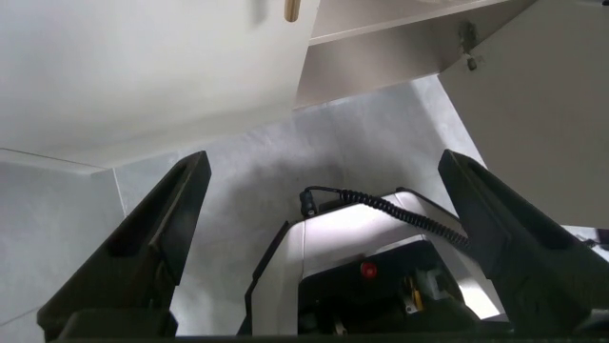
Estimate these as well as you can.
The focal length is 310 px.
depth to the spot at x=552, y=163 - 52.6 centimeters
estimated 3D distance, the spot at x=64, y=221 to the spot at x=552, y=163 - 82.9 centimeters
farther item, the spot at x=40, y=112 vs the spot at x=64, y=221 - The spot at x=64, y=221
